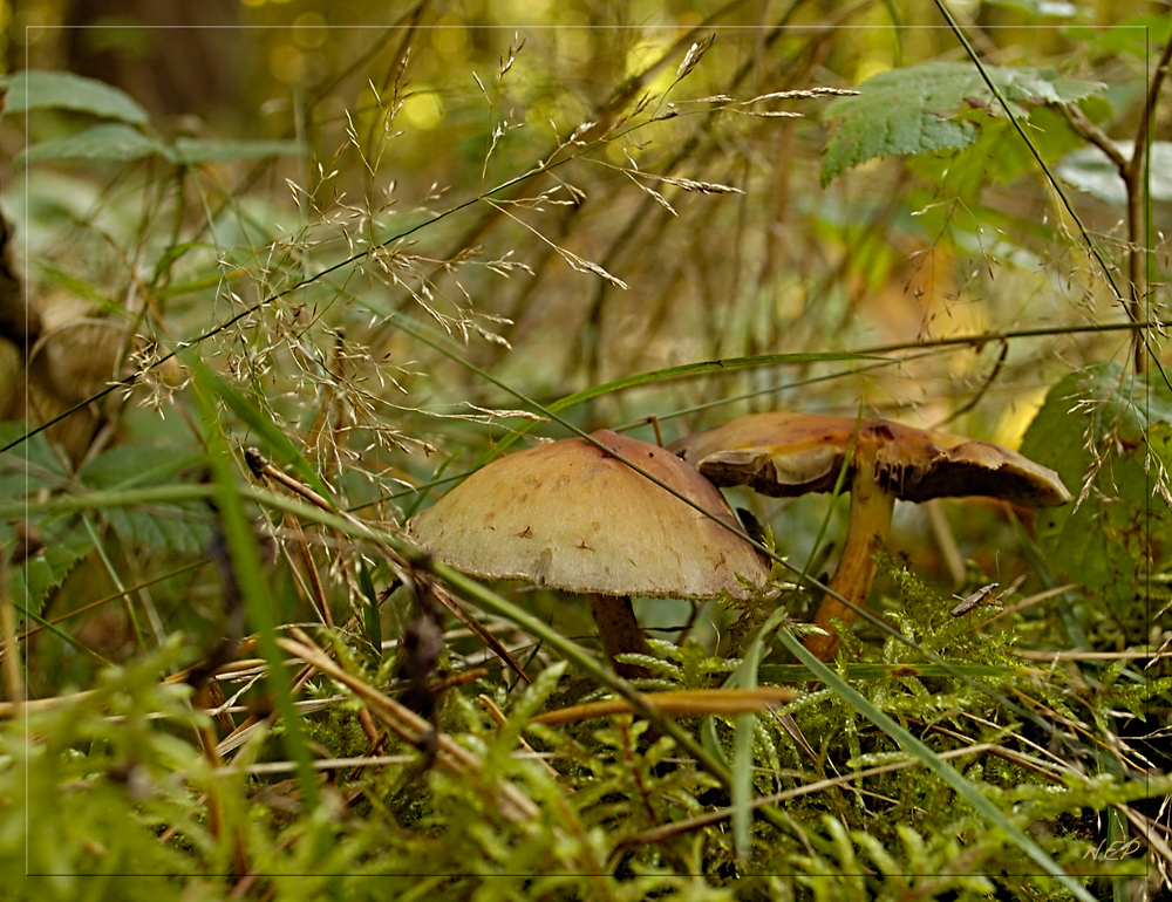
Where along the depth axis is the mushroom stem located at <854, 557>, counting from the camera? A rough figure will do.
19 centimetres
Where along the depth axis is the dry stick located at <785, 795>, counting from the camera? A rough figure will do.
14 centimetres
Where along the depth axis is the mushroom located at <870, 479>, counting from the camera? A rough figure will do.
19 centimetres
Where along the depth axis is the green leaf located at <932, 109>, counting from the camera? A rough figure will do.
19 centimetres
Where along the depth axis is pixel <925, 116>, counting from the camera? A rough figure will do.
19 centimetres
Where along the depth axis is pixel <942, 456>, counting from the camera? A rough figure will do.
18 centimetres
